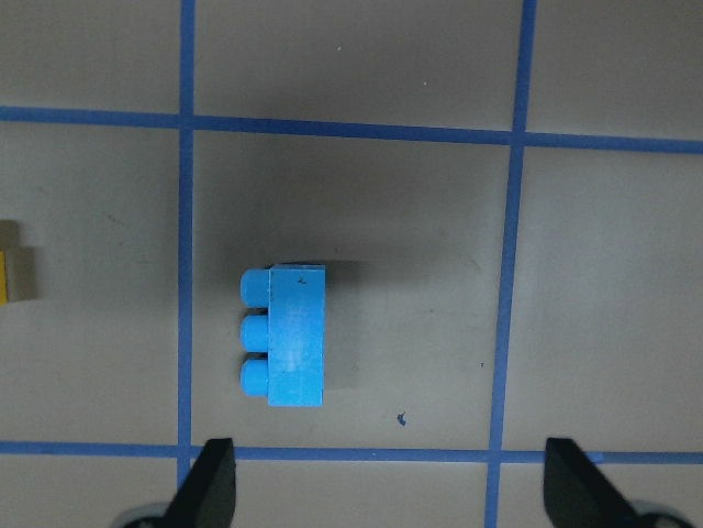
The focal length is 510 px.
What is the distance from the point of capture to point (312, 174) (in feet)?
1.18

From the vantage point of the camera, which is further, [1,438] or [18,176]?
[1,438]

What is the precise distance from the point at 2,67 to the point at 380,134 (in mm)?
257

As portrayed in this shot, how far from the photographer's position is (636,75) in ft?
1.17

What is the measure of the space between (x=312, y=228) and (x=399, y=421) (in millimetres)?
162

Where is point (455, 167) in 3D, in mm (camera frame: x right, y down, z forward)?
(67, -67, 364)

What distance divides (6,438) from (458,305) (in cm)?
35.4

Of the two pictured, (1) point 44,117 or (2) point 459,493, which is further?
(2) point 459,493

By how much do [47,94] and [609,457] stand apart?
1.617ft

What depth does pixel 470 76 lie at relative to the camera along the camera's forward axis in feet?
1.16

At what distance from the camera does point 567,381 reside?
394 millimetres

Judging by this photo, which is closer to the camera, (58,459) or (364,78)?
(364,78)

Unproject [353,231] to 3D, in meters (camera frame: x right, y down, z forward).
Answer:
(-0.005, -0.022, 0.368)

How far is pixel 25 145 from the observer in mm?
350

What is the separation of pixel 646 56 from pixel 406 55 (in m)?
0.17

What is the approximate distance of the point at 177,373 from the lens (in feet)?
1.25

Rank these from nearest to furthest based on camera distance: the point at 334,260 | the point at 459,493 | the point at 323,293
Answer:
the point at 323,293
the point at 334,260
the point at 459,493

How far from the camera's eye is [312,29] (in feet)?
1.13

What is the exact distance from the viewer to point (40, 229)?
359mm

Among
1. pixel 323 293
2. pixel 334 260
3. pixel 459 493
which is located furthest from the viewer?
pixel 459 493

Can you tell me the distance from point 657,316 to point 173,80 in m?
0.39

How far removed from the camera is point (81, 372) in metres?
0.38

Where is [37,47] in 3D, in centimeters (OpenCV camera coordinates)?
(-21.5, -14.3, 34.0)
